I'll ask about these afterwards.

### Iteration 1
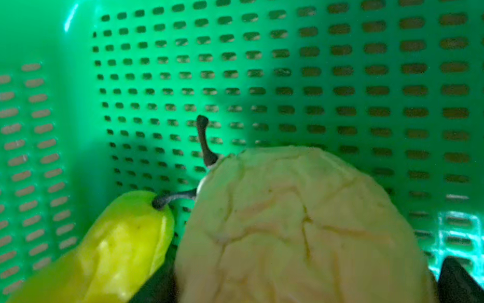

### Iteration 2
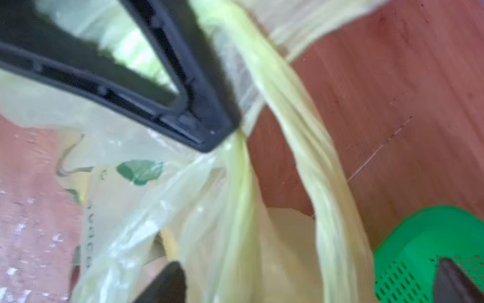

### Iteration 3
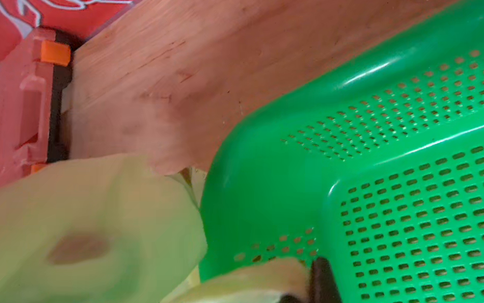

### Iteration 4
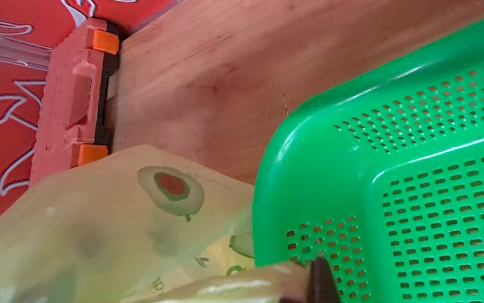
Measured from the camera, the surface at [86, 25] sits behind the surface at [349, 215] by 15 inches.
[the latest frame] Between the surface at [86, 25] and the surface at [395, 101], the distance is 24 inches.
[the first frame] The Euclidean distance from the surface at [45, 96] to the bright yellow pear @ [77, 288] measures 4 inches.
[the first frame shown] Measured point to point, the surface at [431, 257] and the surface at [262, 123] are 3 inches apart.
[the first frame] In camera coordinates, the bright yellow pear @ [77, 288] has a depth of 7 inches.
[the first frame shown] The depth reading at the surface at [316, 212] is 3 inches.
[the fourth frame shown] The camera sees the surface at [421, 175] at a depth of 10 inches.
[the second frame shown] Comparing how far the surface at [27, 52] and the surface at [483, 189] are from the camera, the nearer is the surface at [27, 52].
